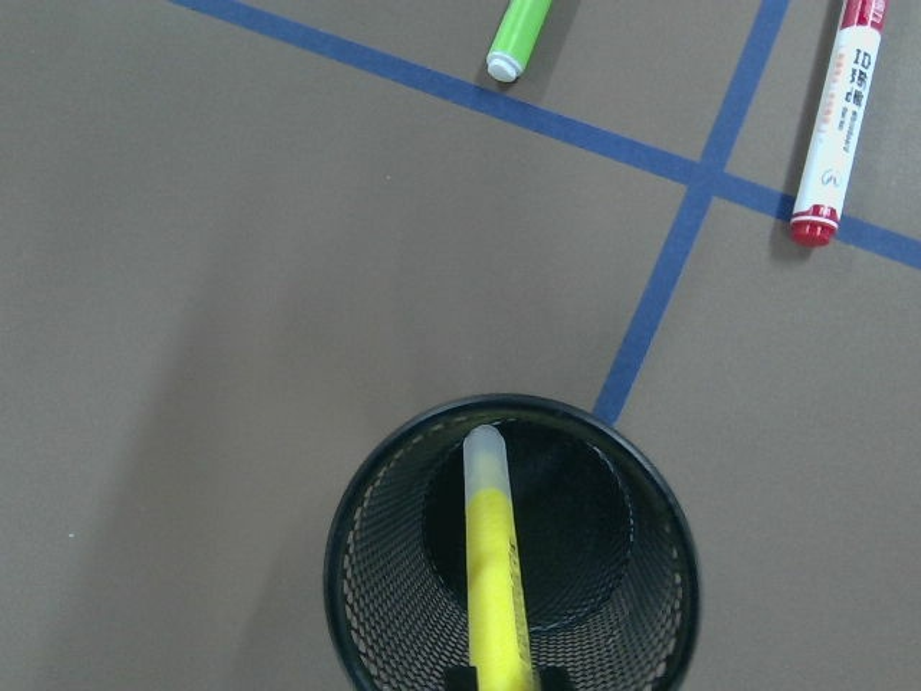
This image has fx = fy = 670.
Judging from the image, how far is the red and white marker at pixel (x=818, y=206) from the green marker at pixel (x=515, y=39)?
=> Approximately 12.9 centimetres
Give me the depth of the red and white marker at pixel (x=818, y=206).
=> Approximately 23.7 centimetres
